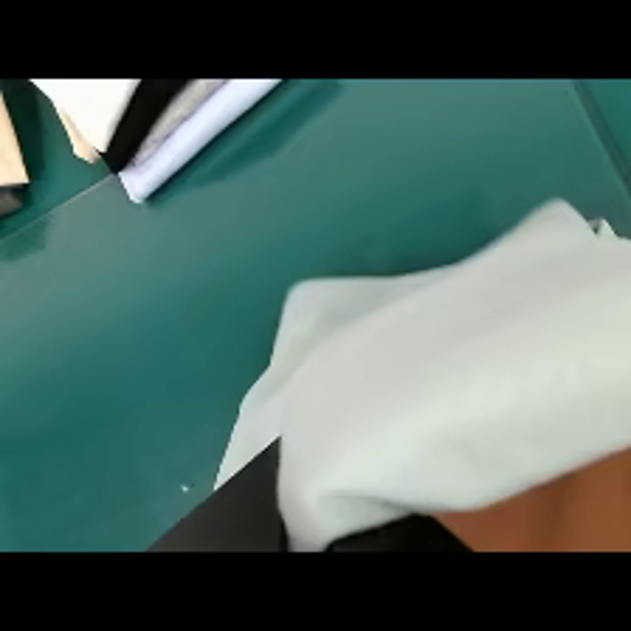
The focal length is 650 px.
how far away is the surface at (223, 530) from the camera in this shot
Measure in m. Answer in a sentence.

The surface at (223, 530) has a depth from the camera of 0.112 m.

